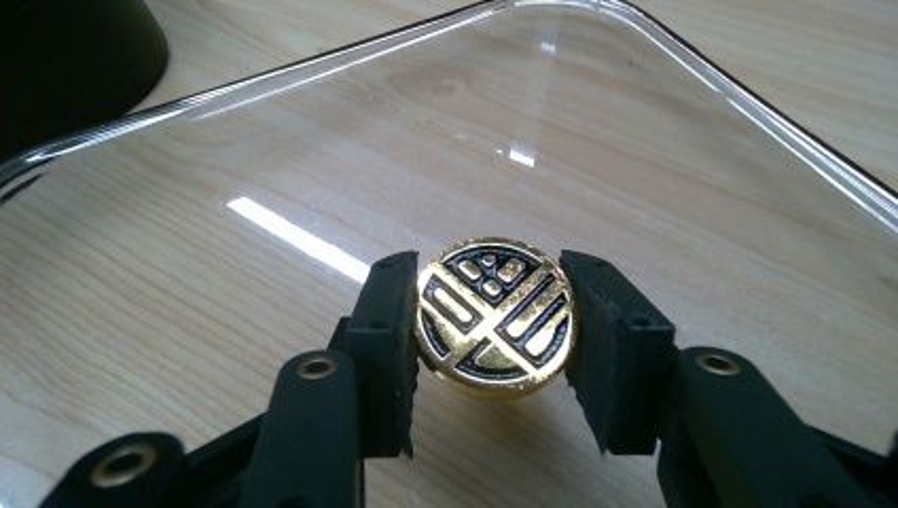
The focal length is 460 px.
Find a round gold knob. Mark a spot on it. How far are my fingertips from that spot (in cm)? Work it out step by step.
Where the fingertips would meet: pixel (484, 280), depth ≈ 11.2 cm
Round gold knob: pixel (492, 318), depth ≈ 8.7 cm
Ahead = object depth - fingertip depth = 8.7 - 11.2 = -2.5 cm
Right of the fingertips ≈ -0.1 cm
Down from the fingertips ≈ 0.6 cm
Distance = √(ahead² + right² + down²) = √((-2.5)² + (-0.1)² + 0.6²) = 2.6 cm
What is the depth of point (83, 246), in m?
0.15
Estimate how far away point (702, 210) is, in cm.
15.3
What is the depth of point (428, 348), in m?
0.09
